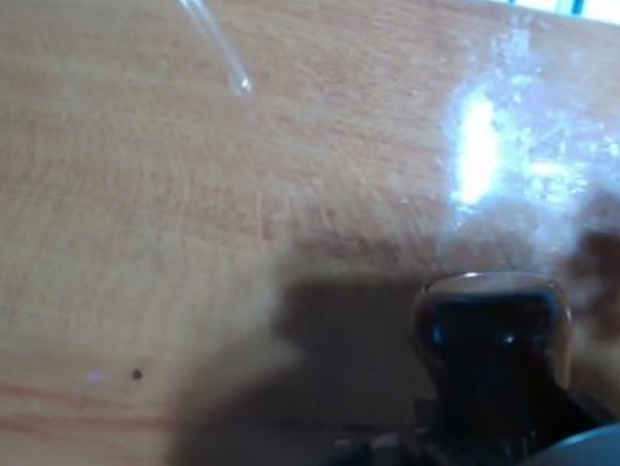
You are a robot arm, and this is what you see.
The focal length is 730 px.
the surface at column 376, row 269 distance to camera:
11.7 inches
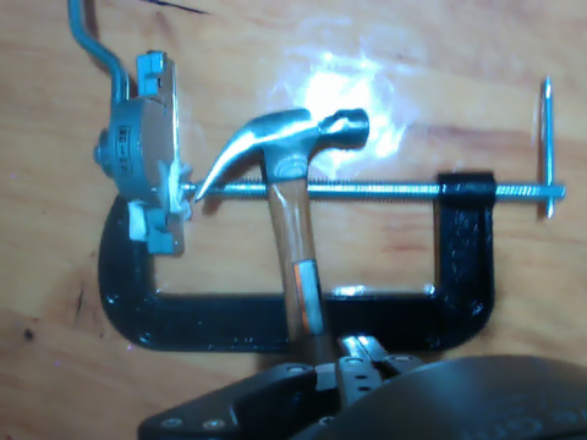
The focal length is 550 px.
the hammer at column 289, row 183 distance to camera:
15.2 inches
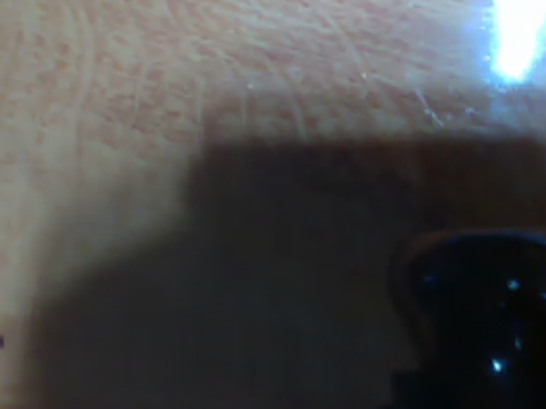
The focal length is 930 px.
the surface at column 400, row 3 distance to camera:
9.3 inches
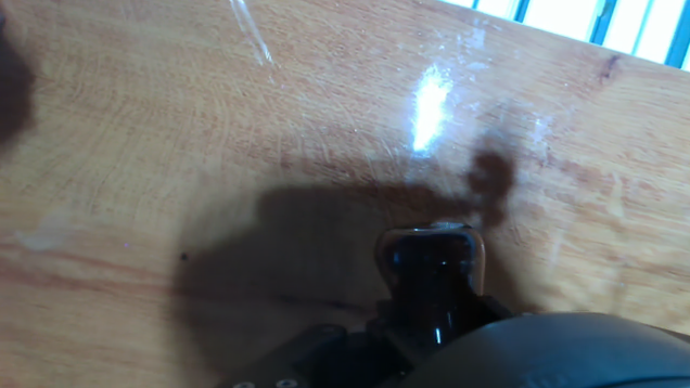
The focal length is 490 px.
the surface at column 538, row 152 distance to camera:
10.6 inches
